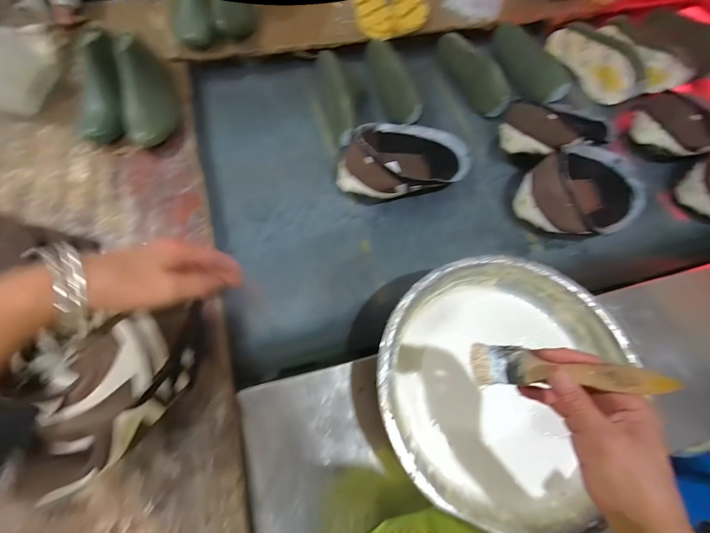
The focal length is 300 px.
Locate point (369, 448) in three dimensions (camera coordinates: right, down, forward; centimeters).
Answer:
(2.0, 25.3, 42.4)

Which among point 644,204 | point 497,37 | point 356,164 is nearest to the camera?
point 356,164

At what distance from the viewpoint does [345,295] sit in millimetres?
529

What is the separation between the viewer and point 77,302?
0.205m

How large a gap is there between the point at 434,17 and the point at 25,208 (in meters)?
1.010

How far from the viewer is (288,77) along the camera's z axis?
2.484 feet

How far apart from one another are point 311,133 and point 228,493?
653 mm

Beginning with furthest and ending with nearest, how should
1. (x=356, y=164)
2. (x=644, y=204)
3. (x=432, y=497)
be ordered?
(x=644, y=204) > (x=356, y=164) > (x=432, y=497)

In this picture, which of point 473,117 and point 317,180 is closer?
point 317,180

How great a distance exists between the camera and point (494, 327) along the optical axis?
470 millimetres

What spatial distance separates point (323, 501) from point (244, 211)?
0.490 metres

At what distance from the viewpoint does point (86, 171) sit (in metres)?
0.569

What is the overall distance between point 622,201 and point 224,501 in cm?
85.2

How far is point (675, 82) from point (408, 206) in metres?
0.777

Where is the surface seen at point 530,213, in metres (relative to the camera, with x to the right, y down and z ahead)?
(0.327, -0.098, 0.569)

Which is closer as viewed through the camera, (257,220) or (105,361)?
(105,361)

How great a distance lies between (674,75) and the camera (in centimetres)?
75.9

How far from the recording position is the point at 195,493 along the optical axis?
0.385 m

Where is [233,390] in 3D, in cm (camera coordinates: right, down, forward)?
(-17.6, 18.0, 44.3)

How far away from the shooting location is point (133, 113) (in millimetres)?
580

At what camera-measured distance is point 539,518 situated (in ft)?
1.122

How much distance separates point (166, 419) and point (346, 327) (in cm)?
28.4

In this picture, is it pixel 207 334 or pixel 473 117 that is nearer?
pixel 207 334
